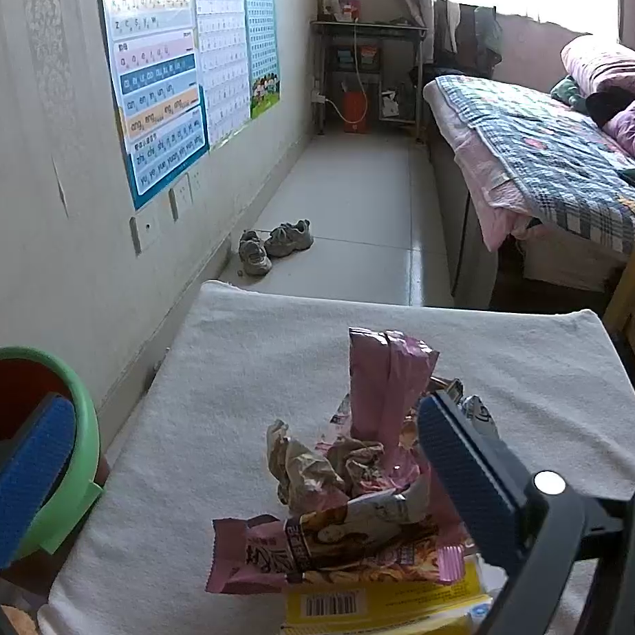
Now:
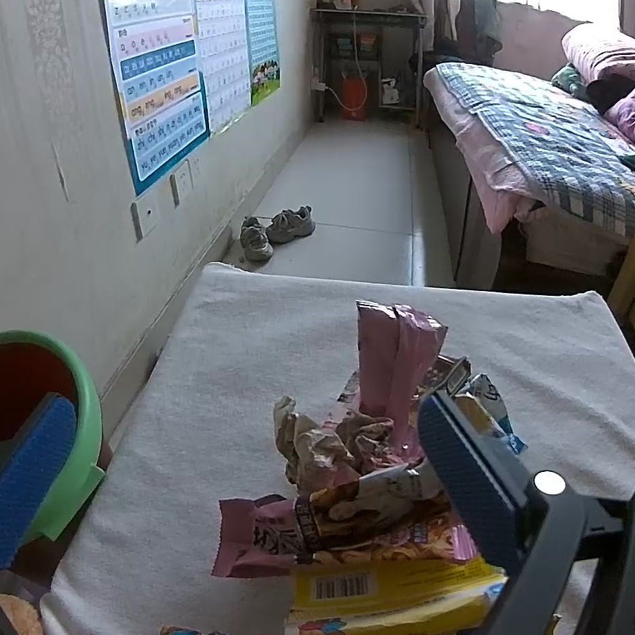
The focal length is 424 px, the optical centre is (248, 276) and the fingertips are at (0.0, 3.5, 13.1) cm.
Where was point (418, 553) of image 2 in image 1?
[404, 575]
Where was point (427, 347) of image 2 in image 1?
[418, 373]
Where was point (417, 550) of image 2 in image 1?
[404, 572]
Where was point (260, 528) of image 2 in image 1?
[253, 547]
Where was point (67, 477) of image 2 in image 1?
[66, 490]
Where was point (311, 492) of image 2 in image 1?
[302, 515]
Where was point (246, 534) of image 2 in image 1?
[239, 553]
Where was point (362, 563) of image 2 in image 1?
[350, 583]
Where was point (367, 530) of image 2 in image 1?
[356, 551]
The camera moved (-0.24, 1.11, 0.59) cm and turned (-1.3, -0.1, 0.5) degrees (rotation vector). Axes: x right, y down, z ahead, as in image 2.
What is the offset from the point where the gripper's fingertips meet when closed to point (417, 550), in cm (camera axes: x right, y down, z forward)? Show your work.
In image 1: (404, 572)
Lens distortion: large, but it mostly cancels out here
Without the rotation = (404, 572) rotated by (1.3, 0.1, -0.5) degrees = (405, 557)
Parallax in x = 405 − 417 = -12 px
Pixels from centre = 405 − 248 = 157 px
Depth = (focal length × move right − pixels from centre × move ahead) / parallax = (424 × (-0.24) − 157 × 0.59) / (-12) = (-101.76 − 92.63) / (-12) = -194.39 / (-12) = 16.2 cm
Right of the camera ≈ 8.3 cm
Down from the camera ≈ 13.3 cm
From the fingertips = (right, down, depth) − fingertips = (8.3, 13.3, 16.2) − (0.0, 3.5, 13.1) = (8.3, 9.8, 3.1) cm
Is that point where the fingertips would close? no
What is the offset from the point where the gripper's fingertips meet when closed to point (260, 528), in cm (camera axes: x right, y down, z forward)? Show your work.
In image 1: (253, 547)
Lens distortion: too large to triangulate
Estimated depth ≈ 20.9 cm
Right of the camera ≈ 0.7 cm
Down from the camera ≈ 14.2 cm
From the fingertips = (right, down, depth) − fingertips = (0.7, 14.2, 20.9) − (0.0, 3.5, 13.1) = (0.7, 10.7, 7.8) cm
Is that point where the fingertips would close? no
